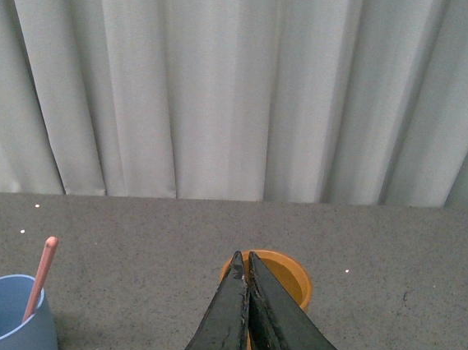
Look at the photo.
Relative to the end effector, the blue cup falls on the left.
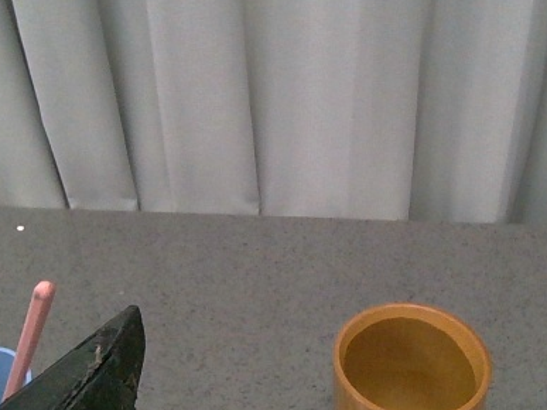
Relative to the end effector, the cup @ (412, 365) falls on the right.
